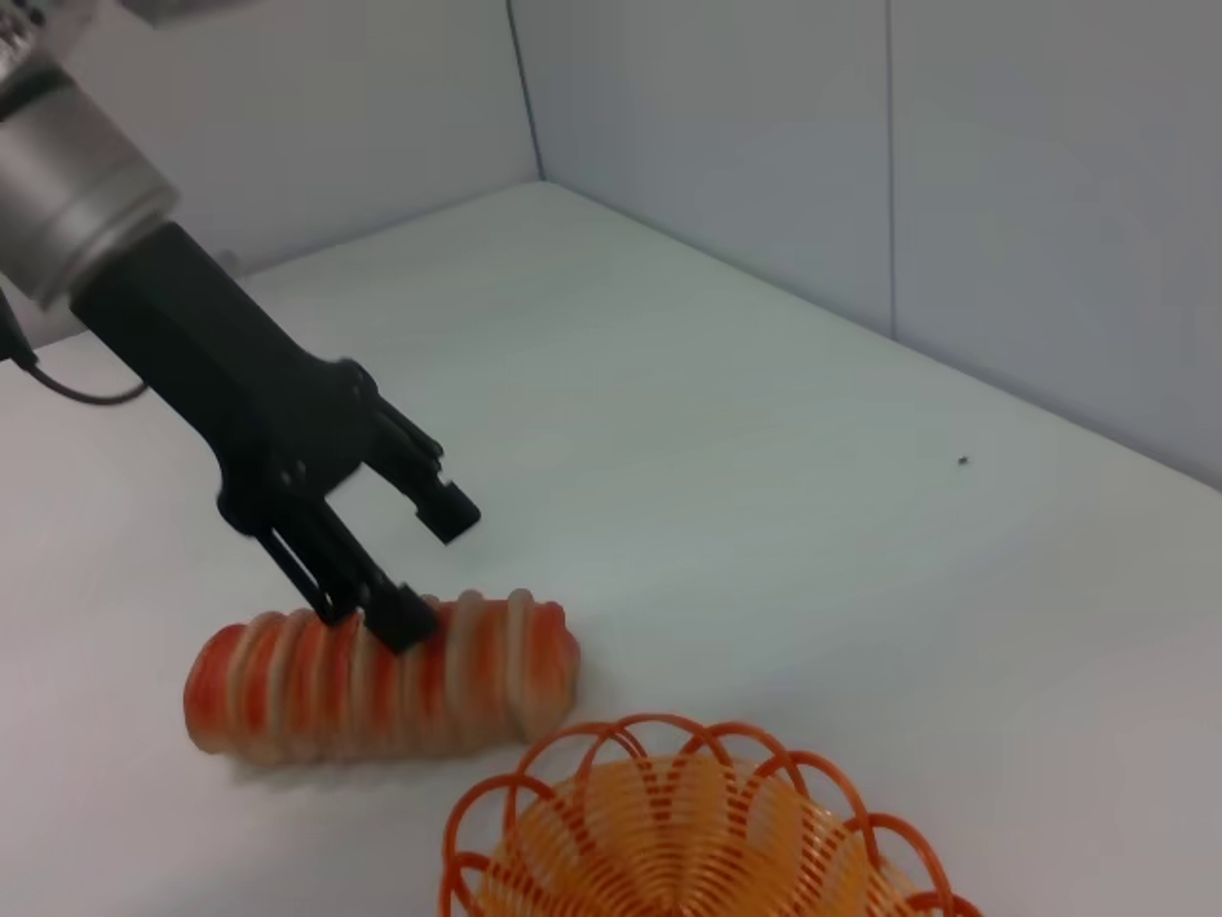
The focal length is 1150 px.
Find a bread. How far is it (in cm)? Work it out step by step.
Position in the image: (365, 677)
Opposite edges: (184, 703), (579, 662)
Size in the image = sqrt((579 - 184)**2 + (703 - 662)**2) = 397 px
Actual size ~ 15.6 cm
Distance = focal length * actual size / size in the image = 1150 * 15.6 / 397 = 45.2 cm
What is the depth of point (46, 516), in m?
0.677
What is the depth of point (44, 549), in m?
0.648
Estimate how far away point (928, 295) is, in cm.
64.2
